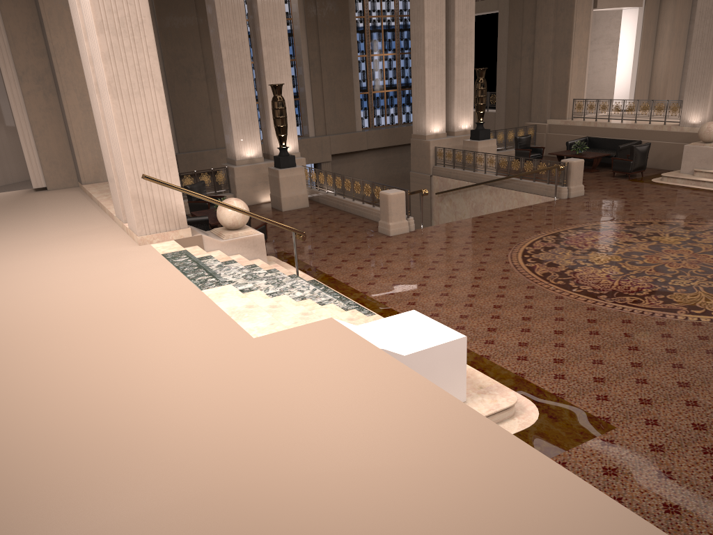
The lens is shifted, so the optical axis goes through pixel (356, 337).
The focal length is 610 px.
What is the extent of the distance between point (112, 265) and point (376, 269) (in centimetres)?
411

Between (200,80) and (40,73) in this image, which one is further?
(200,80)

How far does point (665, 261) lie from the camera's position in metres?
9.53

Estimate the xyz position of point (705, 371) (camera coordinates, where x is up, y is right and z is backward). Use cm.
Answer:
(-34, 356, -626)

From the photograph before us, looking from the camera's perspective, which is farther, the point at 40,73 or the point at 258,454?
the point at 40,73

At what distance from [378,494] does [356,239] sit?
896cm

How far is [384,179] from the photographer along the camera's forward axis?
25.6 meters

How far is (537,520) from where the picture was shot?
3.03 meters

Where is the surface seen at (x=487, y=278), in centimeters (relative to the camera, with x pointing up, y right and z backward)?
(90, 198, -930)

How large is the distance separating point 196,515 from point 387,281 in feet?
21.7

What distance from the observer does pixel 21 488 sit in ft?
11.6

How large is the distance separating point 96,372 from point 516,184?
12522 millimetres

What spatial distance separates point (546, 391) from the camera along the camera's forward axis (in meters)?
6.08

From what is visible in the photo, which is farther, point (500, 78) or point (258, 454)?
point (500, 78)

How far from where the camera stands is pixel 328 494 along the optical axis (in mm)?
3304

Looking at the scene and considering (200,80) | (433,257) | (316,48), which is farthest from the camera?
(316,48)

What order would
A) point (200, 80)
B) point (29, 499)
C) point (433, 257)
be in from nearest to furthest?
point (29, 499), point (433, 257), point (200, 80)

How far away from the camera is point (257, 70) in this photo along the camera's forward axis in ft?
50.1

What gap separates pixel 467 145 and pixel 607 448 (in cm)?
1364

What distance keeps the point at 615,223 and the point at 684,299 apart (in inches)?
161

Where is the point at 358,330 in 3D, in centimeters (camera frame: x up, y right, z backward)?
(7, 2, -552)

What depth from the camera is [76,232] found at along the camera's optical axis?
953 centimetres

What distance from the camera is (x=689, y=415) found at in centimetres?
554
